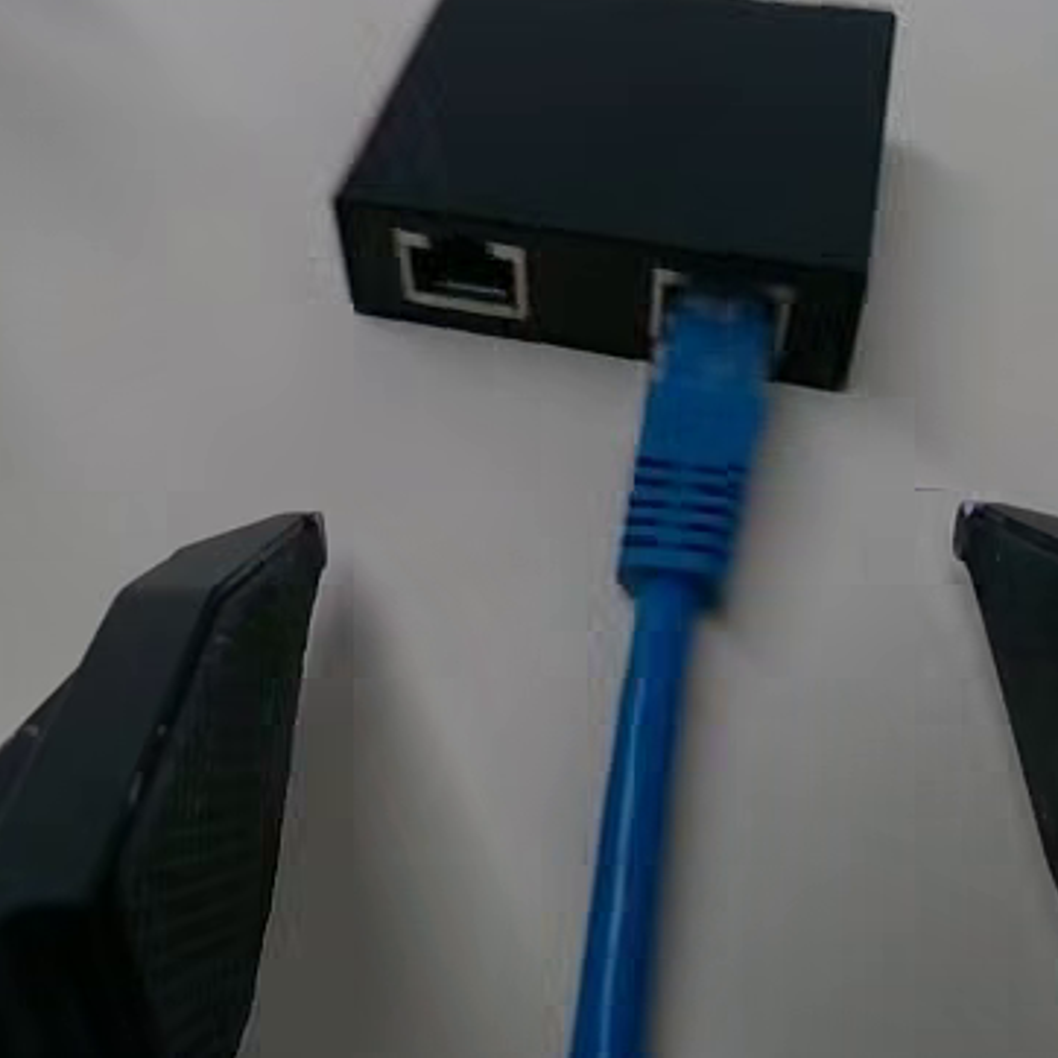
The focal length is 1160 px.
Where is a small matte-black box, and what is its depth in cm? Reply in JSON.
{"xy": [583, 150], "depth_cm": 12.4}
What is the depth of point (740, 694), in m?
0.106
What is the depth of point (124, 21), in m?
0.178
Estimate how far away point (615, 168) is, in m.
0.123
